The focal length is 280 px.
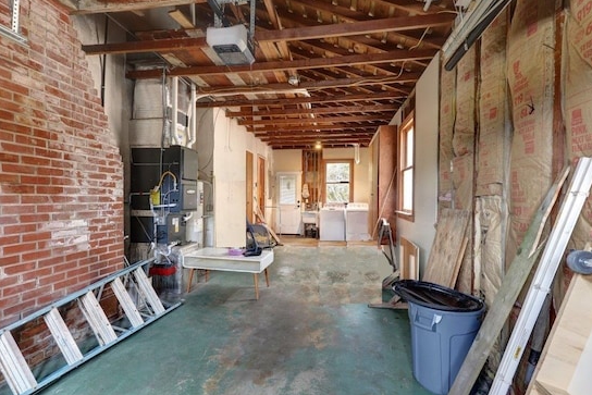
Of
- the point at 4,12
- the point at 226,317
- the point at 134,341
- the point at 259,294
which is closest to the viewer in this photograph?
the point at 4,12

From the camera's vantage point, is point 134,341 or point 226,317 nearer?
point 134,341

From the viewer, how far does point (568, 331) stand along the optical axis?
3.64ft

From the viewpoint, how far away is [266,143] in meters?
8.31

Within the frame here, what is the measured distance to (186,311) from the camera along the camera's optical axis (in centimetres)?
310

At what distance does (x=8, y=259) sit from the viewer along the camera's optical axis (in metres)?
1.85

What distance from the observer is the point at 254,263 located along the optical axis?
11.1ft

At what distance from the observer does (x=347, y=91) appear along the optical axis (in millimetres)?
4372

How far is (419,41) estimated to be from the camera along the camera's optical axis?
2855 millimetres

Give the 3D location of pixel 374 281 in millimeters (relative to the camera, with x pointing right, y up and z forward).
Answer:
(1165, -1244, 4180)

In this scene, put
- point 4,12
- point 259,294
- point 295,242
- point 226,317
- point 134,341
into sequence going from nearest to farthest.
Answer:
point 4,12 < point 134,341 < point 226,317 < point 259,294 < point 295,242

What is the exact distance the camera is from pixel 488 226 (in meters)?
1.99

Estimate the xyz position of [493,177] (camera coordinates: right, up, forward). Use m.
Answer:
(1.33, 0.13, 1.93)

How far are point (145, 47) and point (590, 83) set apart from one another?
10.6ft

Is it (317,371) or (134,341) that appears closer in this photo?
(317,371)

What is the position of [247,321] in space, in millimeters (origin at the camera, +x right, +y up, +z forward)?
(-495, -1270, 2867)

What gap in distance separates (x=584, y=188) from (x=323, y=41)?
2816mm

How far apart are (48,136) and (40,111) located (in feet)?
0.60

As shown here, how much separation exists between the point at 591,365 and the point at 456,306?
0.86 meters

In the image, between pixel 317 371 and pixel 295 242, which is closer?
pixel 317 371

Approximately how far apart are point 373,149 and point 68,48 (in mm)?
6251

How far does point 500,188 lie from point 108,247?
331cm

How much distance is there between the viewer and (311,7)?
2.57m
